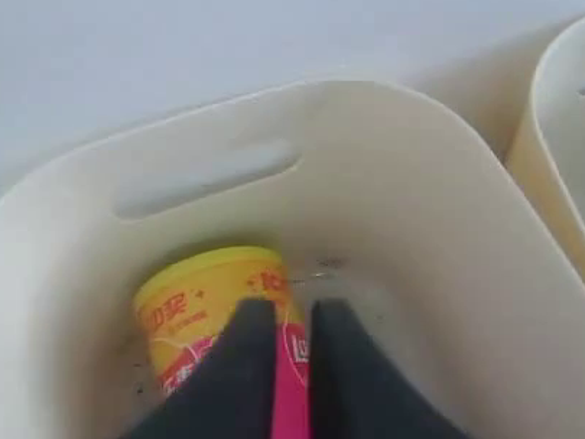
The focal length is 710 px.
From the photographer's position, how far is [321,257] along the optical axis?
0.36 metres

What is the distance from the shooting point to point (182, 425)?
0.253 feet

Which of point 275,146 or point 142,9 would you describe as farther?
point 275,146

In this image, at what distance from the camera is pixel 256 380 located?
88 millimetres

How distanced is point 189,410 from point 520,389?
19.9 cm

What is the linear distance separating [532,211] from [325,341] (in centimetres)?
14.6

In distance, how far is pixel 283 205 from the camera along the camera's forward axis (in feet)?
1.01

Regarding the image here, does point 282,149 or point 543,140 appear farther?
point 282,149

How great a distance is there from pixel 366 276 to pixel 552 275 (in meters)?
0.14

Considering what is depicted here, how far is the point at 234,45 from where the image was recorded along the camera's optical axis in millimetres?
218

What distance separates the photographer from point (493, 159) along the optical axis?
0.765ft

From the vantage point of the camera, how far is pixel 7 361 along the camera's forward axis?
0.23 metres

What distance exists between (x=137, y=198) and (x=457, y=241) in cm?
11.9

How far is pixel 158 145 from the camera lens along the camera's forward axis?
0.25 metres

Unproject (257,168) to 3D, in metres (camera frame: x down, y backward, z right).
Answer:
(-0.020, -0.281, -0.014)

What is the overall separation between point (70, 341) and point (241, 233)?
8.6 cm

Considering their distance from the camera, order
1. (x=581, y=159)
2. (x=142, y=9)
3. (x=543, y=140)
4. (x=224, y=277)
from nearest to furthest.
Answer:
(x=142, y=9) → (x=543, y=140) → (x=224, y=277) → (x=581, y=159)

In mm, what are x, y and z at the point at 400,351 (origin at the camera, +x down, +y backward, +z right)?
(64, -347, 52)

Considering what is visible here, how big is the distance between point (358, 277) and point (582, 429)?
15.2 centimetres

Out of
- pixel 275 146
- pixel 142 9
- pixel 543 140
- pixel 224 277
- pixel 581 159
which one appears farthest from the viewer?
pixel 581 159

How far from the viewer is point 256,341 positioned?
0.323 feet

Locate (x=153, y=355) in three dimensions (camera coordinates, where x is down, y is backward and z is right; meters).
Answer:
(0.056, -0.297, -0.057)

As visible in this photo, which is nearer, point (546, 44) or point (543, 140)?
point (543, 140)
